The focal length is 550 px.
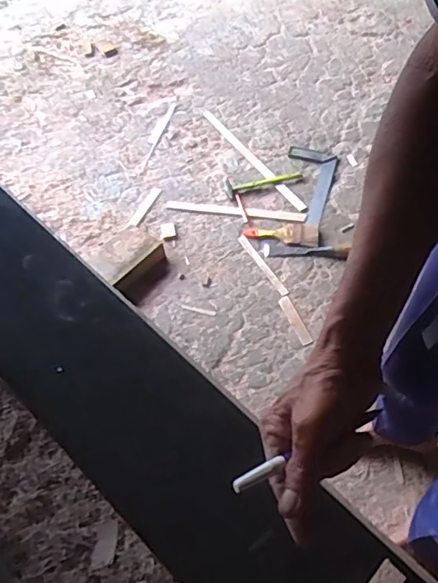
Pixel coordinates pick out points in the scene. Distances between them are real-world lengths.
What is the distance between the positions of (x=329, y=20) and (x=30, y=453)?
1.855 meters

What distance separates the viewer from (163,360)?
589mm

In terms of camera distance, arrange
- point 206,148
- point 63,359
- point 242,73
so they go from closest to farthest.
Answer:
point 63,359 → point 206,148 → point 242,73

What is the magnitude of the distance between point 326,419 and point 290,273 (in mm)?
1084

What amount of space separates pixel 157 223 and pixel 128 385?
42.60 inches

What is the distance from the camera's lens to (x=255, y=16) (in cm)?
214.9

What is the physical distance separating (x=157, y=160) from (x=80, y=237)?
0.354 metres

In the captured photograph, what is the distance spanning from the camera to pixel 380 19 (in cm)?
208.7

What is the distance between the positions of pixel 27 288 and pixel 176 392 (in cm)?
22.4

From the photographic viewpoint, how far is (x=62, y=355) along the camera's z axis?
604 mm

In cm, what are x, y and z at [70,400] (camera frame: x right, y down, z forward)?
(-13.3, 10.0, 56.9)

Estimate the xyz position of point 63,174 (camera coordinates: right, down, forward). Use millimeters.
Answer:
(-447, -362, 1751)

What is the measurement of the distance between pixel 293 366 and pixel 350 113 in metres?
0.956

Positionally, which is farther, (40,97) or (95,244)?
(40,97)

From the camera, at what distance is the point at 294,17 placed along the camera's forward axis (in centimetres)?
214.1

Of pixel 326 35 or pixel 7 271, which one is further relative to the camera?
pixel 326 35

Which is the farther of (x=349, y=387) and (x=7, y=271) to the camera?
(x=7, y=271)

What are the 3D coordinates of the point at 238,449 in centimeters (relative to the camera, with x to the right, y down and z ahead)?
(2.4, 14.8, 54.7)

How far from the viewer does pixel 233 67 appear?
1991 mm

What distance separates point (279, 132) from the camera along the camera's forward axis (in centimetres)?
176.8

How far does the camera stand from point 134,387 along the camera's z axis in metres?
0.565

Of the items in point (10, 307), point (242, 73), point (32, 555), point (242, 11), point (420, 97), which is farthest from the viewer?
point (242, 11)

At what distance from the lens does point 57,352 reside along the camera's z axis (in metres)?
0.607
